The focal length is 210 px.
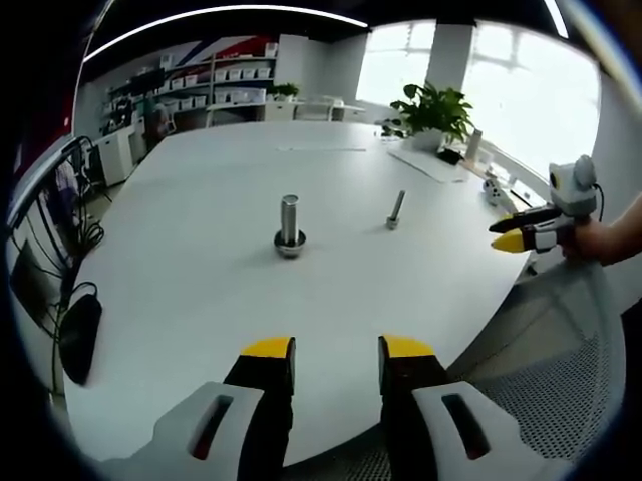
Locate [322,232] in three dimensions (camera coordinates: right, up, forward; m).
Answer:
(-0.013, 0.015, 0.287)

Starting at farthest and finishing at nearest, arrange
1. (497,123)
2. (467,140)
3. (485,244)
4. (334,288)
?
(497,123), (467,140), (485,244), (334,288)

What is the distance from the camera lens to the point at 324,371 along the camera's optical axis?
0.494ft

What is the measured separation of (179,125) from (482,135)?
5471mm

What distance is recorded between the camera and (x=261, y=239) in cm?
25.9

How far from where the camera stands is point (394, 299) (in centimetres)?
21.8

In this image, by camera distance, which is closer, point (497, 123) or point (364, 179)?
point (364, 179)

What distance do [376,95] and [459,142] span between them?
3943 millimetres

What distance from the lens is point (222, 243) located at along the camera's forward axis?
9.63 inches

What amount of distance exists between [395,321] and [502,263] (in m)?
0.27

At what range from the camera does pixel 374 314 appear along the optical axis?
20.0 cm

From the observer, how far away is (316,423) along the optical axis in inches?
4.55

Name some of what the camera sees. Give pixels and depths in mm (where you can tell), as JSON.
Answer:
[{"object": "bag", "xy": [78, 336]}, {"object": "flat metal ring", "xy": [290, 250]}, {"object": "white table", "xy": [201, 291], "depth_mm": 187}, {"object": "thin stud", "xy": [396, 209], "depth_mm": 307}, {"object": "thick stud", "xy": [290, 222], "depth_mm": 219}]

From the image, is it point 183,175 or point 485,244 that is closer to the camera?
point 485,244

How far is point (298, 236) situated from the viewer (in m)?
0.24

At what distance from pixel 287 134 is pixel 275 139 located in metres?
0.10

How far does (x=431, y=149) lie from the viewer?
0.91 metres

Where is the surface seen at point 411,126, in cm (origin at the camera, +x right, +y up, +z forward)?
(36.9, 54.7, 83.3)
